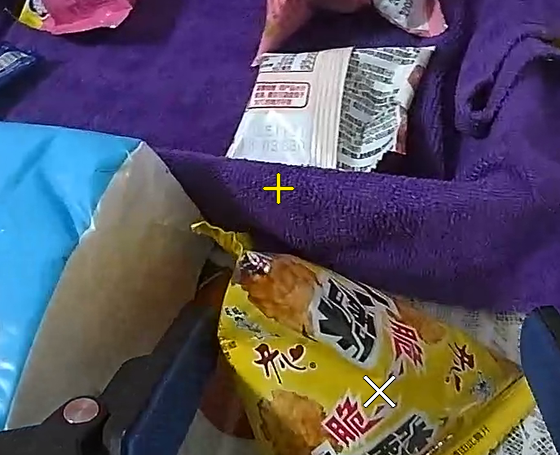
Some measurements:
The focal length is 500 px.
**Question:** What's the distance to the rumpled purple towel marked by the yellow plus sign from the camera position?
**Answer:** 5.0 inches.

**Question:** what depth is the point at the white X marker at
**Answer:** 3.7 inches.

